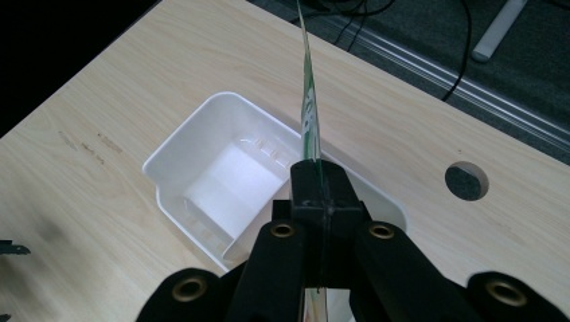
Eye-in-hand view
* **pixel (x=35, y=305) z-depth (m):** 0.334
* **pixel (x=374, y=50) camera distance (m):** 1.201
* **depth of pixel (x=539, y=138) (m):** 1.013
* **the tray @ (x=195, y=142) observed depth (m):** 0.325
